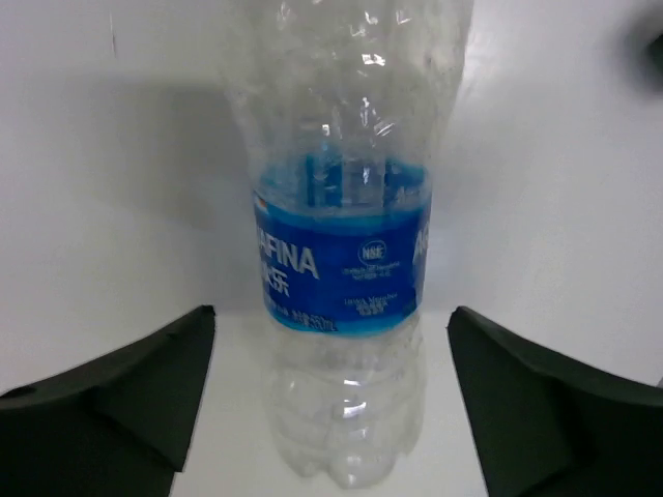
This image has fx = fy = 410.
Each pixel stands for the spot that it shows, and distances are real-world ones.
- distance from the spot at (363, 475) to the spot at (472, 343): 18.7 cm
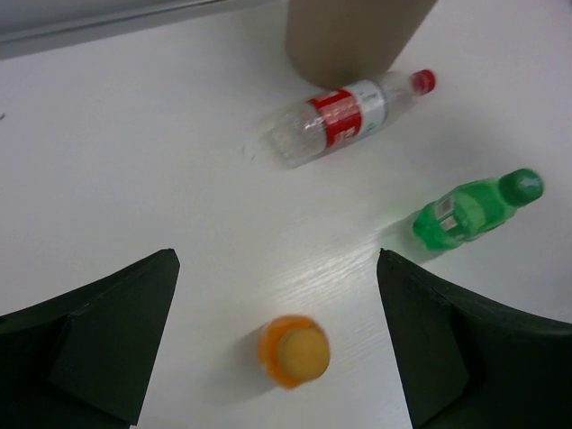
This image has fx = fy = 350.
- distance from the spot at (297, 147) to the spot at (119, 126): 21.9 cm
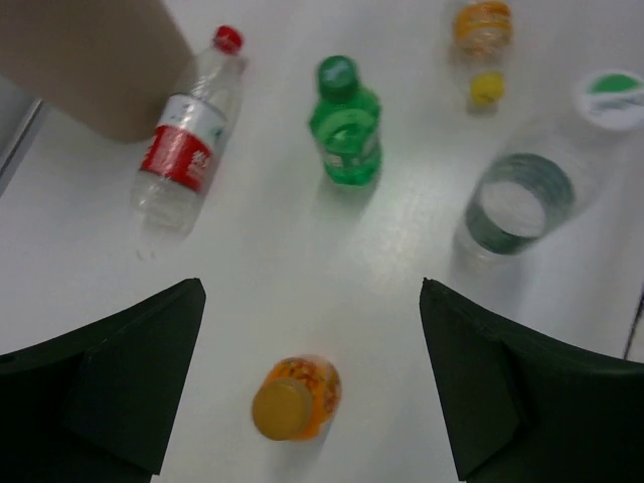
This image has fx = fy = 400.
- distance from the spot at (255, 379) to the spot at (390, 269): 17.2 cm
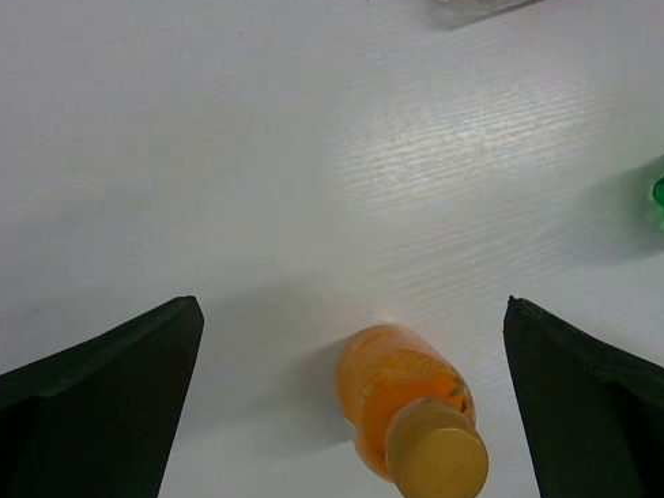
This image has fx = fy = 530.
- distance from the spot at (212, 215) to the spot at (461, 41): 17.7 cm
